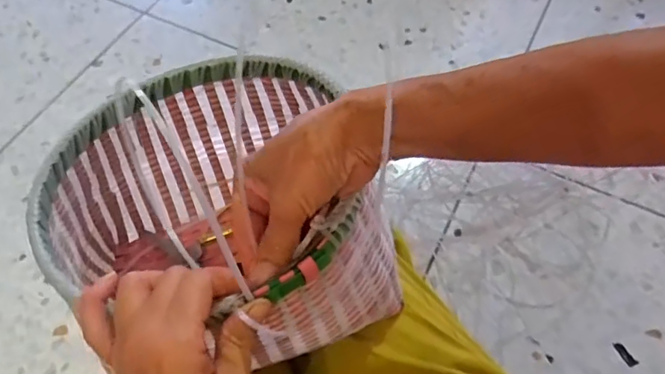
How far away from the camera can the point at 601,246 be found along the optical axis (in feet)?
3.086

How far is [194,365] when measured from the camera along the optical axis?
0.247 meters

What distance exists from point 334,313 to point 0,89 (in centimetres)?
110.5

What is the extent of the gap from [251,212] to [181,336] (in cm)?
9.6

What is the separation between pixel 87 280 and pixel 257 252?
0.758ft

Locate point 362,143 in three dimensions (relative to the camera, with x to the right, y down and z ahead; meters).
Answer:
(0.016, -0.025, 0.291)

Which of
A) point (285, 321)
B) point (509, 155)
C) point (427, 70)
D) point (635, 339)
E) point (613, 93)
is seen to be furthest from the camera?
point (427, 70)

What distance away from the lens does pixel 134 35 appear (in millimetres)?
1221

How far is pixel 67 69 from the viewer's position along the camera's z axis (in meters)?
1.143

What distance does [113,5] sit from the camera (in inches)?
49.79

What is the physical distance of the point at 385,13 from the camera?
127.3 centimetres

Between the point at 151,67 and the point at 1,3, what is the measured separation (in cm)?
50.5

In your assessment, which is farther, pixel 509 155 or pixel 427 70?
pixel 427 70

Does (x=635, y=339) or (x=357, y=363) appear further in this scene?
(x=635, y=339)

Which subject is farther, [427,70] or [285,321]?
[427,70]

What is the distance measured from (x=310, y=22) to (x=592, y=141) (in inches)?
42.79

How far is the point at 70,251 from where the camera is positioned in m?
0.410

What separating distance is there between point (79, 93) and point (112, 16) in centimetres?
26.1

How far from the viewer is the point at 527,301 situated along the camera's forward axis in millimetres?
886

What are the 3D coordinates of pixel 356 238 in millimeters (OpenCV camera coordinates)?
(16, 35, 356)

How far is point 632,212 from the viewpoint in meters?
0.991

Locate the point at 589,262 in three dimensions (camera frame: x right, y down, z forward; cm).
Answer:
(44.8, 13.1, 93.2)

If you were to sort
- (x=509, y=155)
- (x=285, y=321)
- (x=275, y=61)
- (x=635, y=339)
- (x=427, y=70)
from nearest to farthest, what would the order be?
(x=509, y=155) < (x=285, y=321) < (x=275, y=61) < (x=635, y=339) < (x=427, y=70)
